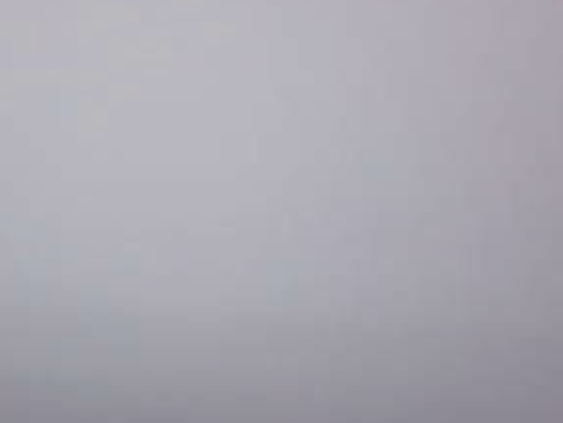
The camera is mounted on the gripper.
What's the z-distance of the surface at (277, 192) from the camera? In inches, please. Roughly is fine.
34
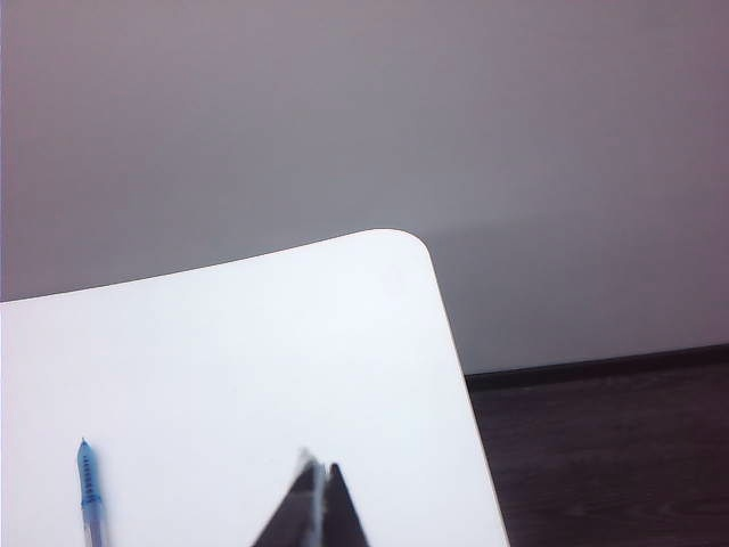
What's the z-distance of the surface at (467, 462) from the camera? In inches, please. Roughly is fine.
12
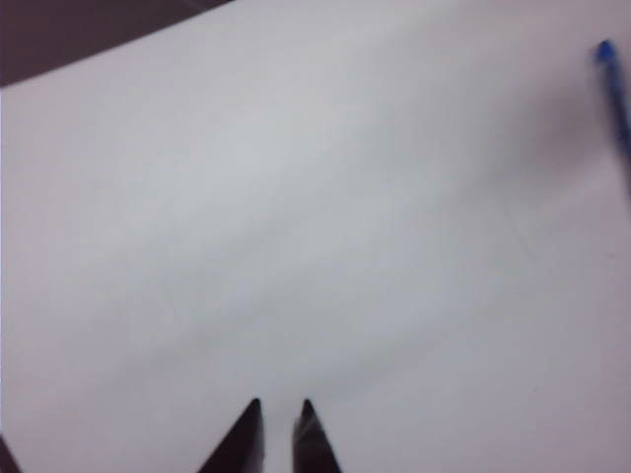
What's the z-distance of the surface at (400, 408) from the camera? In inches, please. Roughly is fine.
11
